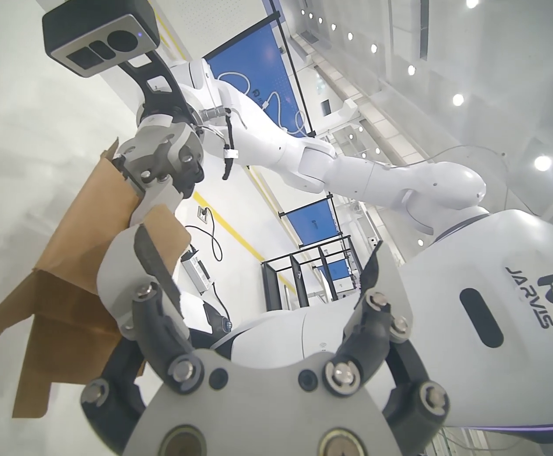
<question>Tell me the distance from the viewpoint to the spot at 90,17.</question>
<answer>The depth is 0.10 metres.</answer>
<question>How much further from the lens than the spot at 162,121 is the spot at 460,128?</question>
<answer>Estimated 3.49 metres.</answer>
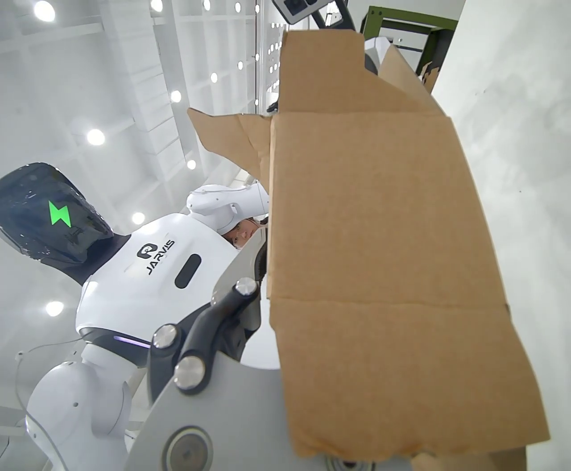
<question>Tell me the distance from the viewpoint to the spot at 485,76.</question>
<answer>The depth is 0.31 metres.</answer>
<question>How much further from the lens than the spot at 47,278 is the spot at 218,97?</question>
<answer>Estimated 2.99 metres.</answer>
